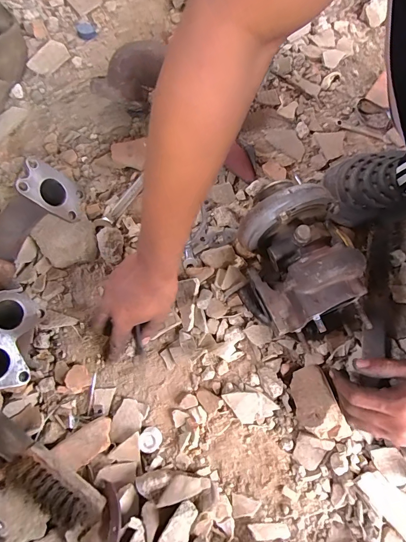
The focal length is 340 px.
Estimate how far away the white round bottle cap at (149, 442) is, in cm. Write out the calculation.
Edges: (150, 426), (150, 454)
Actual size ≈ 3.6 cm
Apparent size = 454 − 426 = 28 px
Distance from the camera = focal length × actual size ÷ apparent size = 340 × 3.6 ÷ 28 = 43.7 cm
